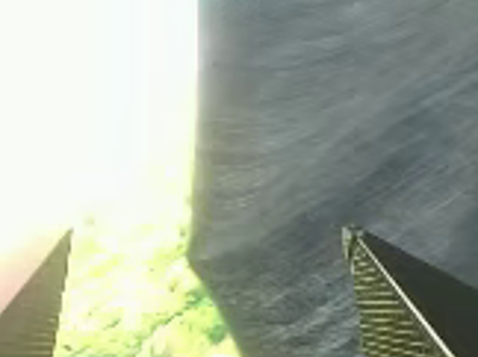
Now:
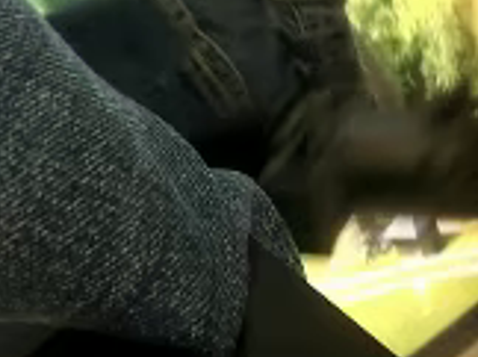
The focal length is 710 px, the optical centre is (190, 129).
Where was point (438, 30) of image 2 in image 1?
out of view
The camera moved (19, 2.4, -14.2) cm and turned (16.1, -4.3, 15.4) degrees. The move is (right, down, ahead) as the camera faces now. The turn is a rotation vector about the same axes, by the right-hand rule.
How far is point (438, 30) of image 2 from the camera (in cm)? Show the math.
In image 1: out of view, so can't triangulate
Depth: about 64.4 cm
